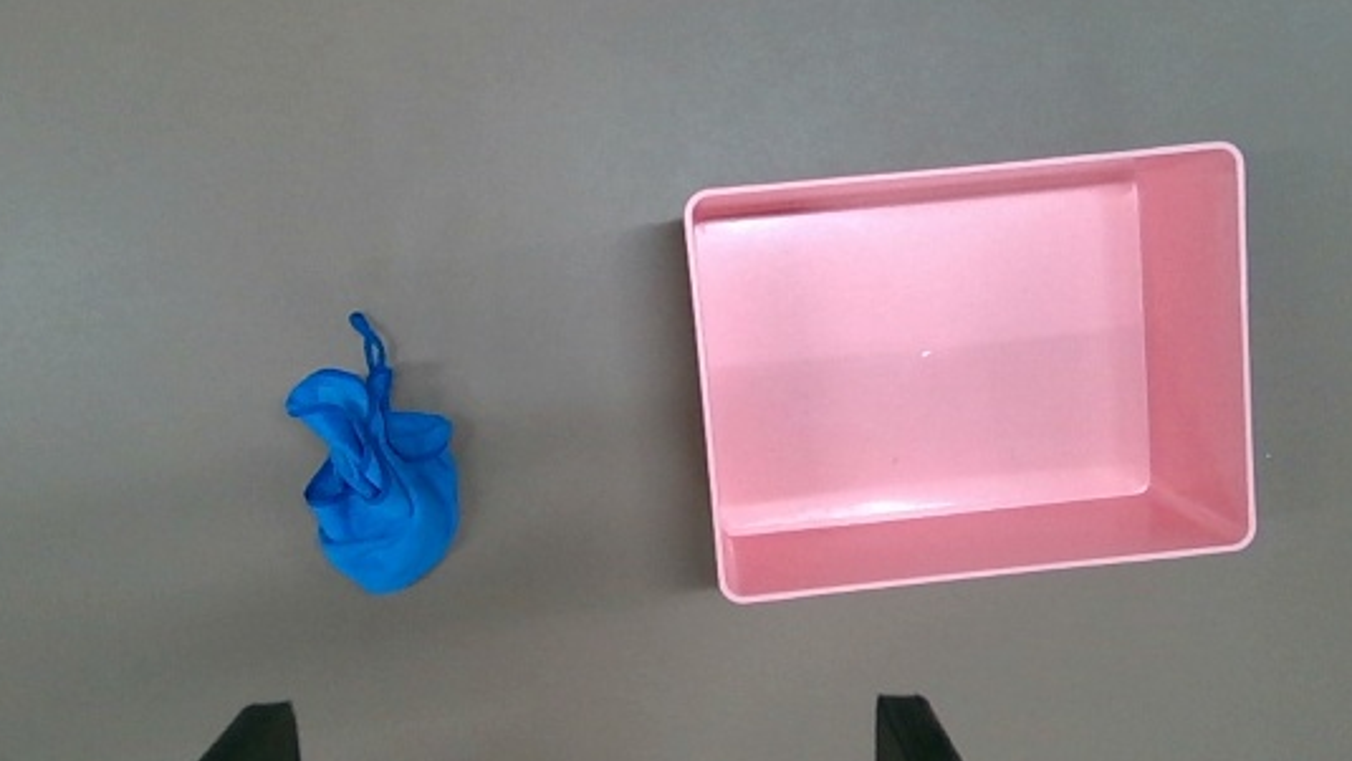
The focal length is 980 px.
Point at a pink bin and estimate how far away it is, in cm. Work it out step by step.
Pixel: (976, 370)
Endpoints: (704, 398), (1247, 348)
Span in the image = sqrt((1247 - 704)^2 + (398 - 348)^2) = 545 px
Actual span: about 32.4 cm
Distance from the camera = focal length * actual span / span in the image = 980 * 32.4 / 545 = 58.3 cm
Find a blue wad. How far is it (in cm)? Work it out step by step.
Pixel: (385, 501)
Endpoints: (325, 462), (452, 436)
Span in the image = sqrt((452 - 325)^2 + (462 - 436)^2) = 130 px
Actual span: about 8.0 cm
Distance from the camera = focal length * actual span / span in the image = 980 * 8.0 / 130 = 60.3 cm
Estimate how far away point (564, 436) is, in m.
0.649
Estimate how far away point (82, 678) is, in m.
0.662
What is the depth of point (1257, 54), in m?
0.626
